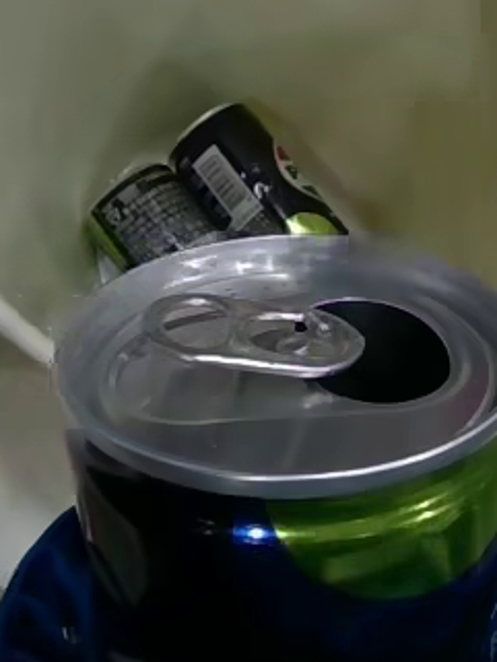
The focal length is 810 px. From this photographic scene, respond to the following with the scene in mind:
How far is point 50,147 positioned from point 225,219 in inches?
3.70

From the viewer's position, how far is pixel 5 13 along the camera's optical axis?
0.268 metres

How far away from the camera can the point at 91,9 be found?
1.024 ft

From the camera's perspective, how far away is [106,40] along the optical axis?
0.336 metres

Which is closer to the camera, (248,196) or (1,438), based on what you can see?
(248,196)

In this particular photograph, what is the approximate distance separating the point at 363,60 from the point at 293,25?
0.118 ft

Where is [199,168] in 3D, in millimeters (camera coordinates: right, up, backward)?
(-25, 83, -407)

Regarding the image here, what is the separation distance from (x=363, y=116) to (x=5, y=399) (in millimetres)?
234

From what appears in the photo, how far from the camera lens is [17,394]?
0.436 meters

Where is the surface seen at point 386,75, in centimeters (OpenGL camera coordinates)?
(6.3, 11.8, -35.9)

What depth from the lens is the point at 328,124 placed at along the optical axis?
42.1 centimetres

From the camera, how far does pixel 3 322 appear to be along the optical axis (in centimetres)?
21.2

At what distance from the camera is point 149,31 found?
35.1cm

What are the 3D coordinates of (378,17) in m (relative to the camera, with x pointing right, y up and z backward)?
(0.055, 0.133, -0.329)

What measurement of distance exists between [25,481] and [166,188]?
0.164 metres

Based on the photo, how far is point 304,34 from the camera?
0.362m

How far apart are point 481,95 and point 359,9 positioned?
0.230 feet

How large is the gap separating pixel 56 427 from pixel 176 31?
8.26 inches

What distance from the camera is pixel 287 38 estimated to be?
14.50 inches
